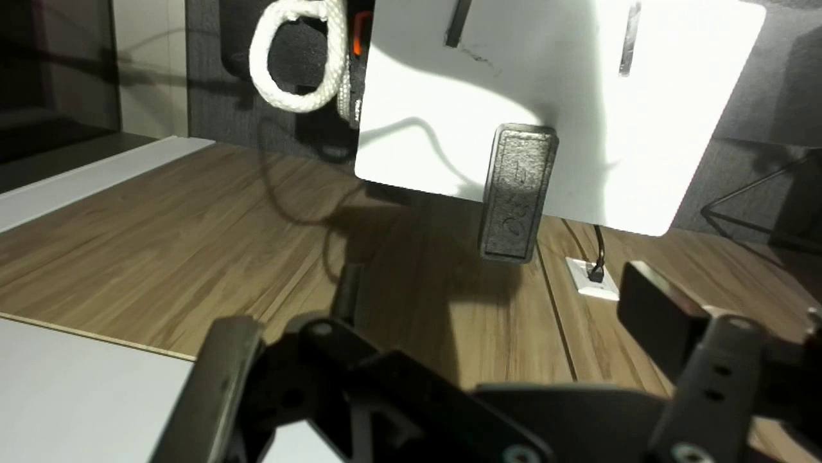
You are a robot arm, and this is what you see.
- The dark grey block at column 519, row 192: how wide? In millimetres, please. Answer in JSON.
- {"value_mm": 53}
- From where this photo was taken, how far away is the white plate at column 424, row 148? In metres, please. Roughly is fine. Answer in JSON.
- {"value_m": 0.44}
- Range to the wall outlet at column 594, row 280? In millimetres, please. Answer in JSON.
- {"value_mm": 933}
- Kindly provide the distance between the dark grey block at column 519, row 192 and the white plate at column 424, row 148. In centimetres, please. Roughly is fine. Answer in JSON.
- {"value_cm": 10}
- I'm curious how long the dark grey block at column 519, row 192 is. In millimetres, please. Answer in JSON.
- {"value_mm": 126}
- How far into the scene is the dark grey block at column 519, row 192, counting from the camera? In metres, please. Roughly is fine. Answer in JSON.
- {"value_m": 0.42}
